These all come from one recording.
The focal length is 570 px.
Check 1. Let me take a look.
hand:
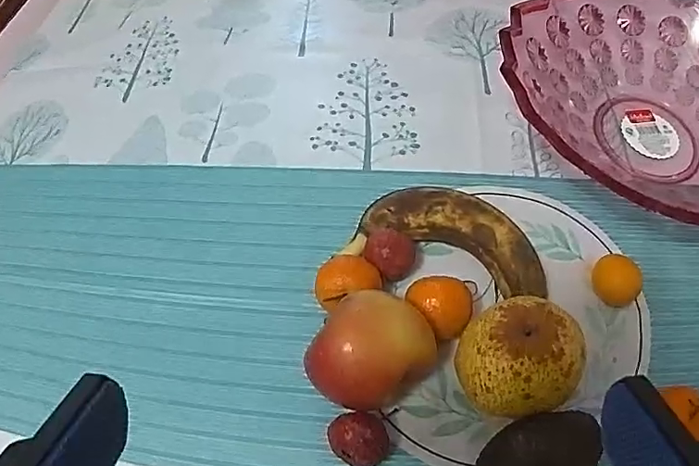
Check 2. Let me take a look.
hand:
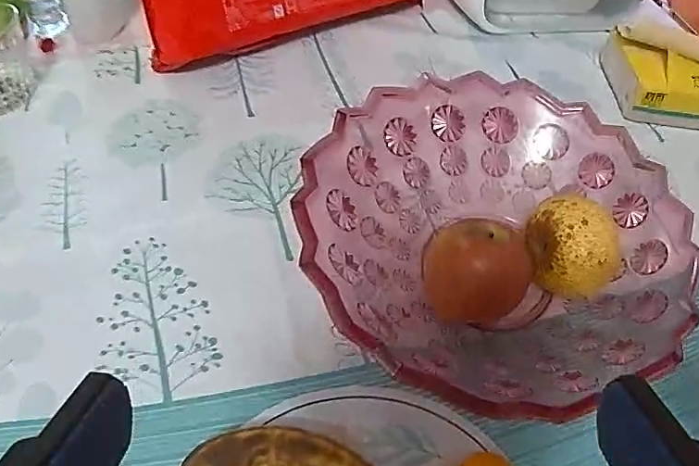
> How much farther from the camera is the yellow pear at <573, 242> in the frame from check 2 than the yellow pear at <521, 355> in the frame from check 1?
0.07 m
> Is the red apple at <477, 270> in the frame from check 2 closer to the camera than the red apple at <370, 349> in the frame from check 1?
No
